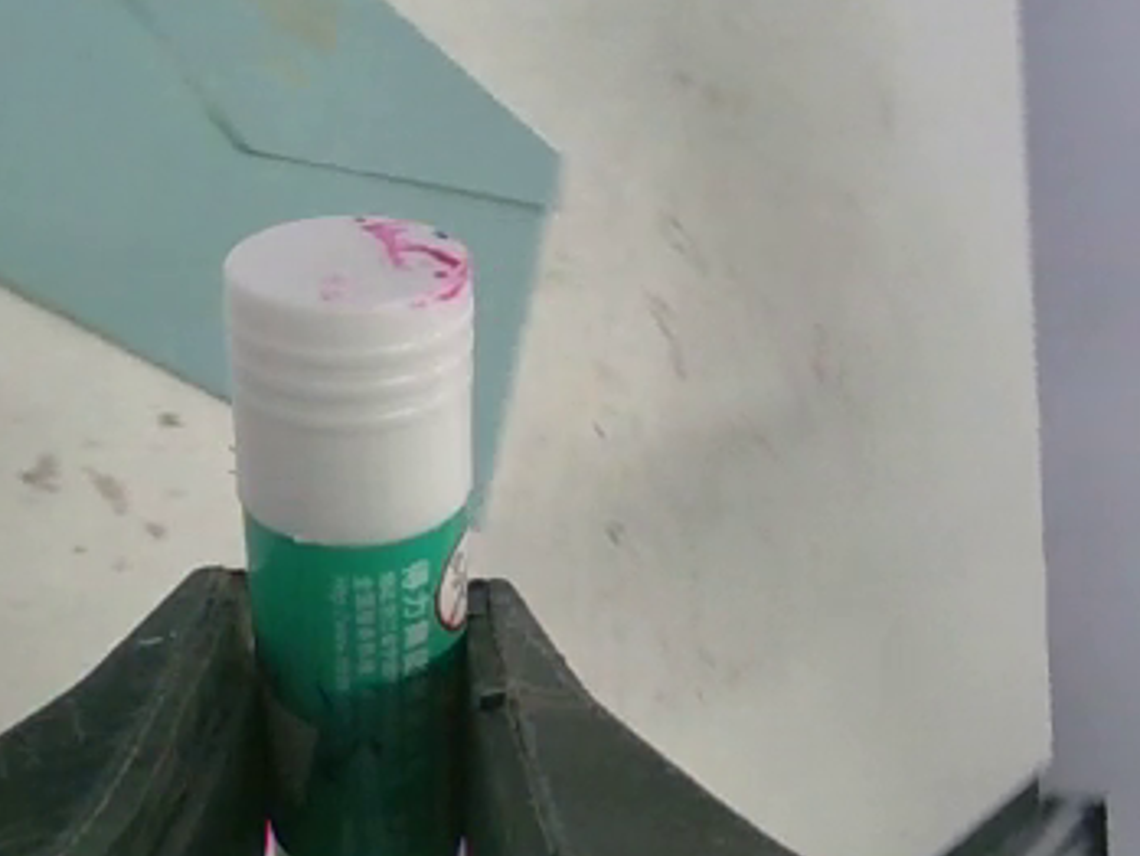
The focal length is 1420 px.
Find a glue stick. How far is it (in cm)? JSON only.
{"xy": [351, 282], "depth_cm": 10.9}
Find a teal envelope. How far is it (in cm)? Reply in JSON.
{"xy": [14, 21], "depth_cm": 26.5}
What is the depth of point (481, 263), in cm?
36.7
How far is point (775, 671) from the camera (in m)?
0.498
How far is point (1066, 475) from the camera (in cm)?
76.5
